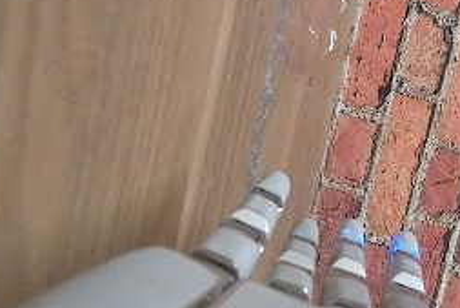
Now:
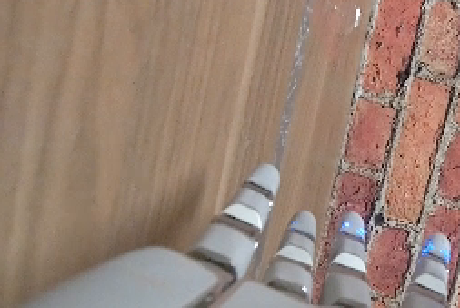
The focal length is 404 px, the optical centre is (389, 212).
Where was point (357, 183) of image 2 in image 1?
[337, 198]
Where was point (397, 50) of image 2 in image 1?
[378, 65]
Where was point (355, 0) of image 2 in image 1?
[334, 14]
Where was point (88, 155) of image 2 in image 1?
[15, 230]
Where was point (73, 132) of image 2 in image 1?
out of view
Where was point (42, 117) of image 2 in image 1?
out of view
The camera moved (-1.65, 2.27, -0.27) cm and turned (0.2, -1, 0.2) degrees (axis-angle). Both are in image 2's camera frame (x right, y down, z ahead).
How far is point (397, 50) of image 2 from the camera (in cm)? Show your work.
In image 1: (378, 65)
Lens distortion: small, but non-square pixels can throw off triangulation
Depth ≈ 55.8 cm
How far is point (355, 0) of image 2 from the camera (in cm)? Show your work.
In image 1: (334, 14)
Lens distortion: small, but non-square pixels can throw off triangulation
Depth ≈ 44.0 cm
